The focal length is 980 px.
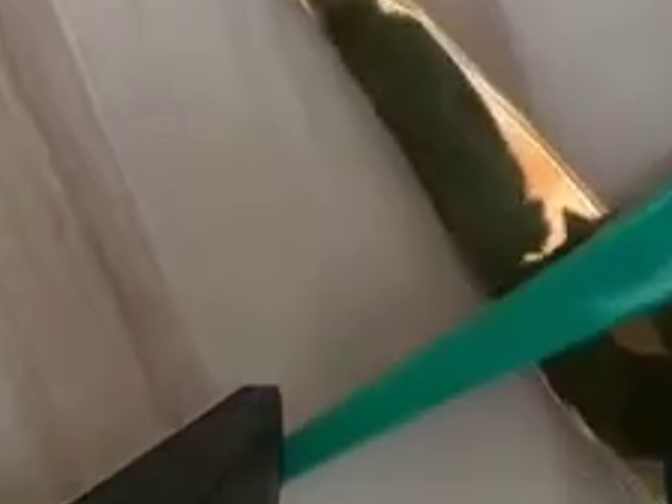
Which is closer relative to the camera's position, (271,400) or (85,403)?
(271,400)

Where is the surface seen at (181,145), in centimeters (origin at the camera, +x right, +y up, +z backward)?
(-1.8, 1.3, -11.8)

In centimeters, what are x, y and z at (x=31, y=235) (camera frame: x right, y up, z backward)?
(-3.7, 0.2, -12.0)

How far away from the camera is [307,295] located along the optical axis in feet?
0.40

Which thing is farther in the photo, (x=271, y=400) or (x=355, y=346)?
(x=355, y=346)

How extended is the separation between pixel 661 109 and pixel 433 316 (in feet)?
0.12

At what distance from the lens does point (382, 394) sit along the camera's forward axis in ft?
0.38

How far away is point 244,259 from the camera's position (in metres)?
0.12

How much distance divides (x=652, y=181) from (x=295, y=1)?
4.8 cm

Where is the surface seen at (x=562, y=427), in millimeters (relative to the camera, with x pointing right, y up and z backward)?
(29, -22, -122)

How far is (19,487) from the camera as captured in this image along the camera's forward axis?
12.5 centimetres

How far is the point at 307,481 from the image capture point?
12.4cm

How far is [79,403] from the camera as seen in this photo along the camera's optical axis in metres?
0.12

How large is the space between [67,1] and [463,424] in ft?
0.23

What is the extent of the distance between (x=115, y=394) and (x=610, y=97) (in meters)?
0.07

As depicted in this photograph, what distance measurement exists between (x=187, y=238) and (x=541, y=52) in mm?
48

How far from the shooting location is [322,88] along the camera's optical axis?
0.381ft

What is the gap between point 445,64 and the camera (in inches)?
4.27

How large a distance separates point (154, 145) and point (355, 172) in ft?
0.08

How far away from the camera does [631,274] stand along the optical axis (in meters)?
0.11
